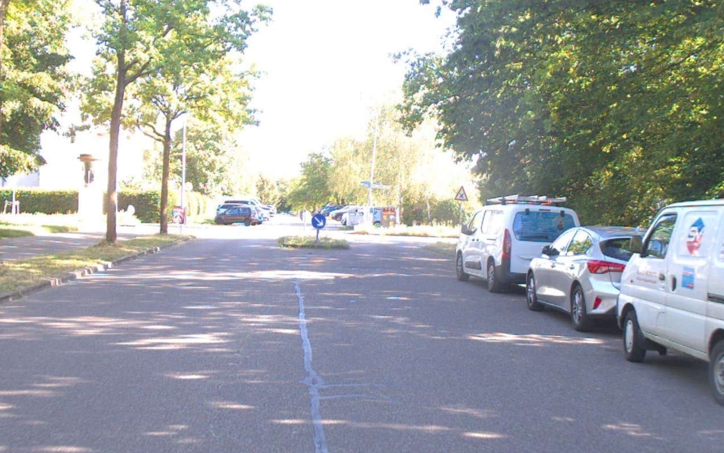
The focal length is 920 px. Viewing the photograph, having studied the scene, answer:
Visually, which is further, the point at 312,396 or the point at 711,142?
the point at 711,142

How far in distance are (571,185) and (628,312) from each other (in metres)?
14.2

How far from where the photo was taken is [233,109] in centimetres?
4018

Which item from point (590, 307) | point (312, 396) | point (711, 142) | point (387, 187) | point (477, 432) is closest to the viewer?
point (477, 432)

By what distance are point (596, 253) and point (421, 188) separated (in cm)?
5574

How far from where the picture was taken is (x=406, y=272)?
24.0m

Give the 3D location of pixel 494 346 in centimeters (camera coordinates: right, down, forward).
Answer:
(160, 137, 1109)

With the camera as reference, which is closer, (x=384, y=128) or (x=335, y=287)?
(x=335, y=287)

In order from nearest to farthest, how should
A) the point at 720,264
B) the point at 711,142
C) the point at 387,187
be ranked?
the point at 720,264
the point at 711,142
the point at 387,187

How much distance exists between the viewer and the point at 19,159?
86.7ft

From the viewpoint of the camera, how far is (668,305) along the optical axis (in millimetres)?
9453

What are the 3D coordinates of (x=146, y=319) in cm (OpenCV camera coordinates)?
(-306, 124, 1305)

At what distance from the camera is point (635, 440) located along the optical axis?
6.58m

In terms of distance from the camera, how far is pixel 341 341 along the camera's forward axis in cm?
1095

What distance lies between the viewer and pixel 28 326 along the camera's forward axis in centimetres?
1219

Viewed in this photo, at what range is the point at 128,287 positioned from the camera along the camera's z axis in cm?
1824

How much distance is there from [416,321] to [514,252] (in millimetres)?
5554

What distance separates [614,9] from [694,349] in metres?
8.84

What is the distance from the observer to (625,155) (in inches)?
895

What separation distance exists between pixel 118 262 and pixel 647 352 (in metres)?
17.8

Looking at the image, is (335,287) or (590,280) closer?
(590,280)

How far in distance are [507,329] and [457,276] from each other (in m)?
10.4

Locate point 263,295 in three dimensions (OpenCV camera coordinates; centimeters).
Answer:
(-180, 119, 1679)
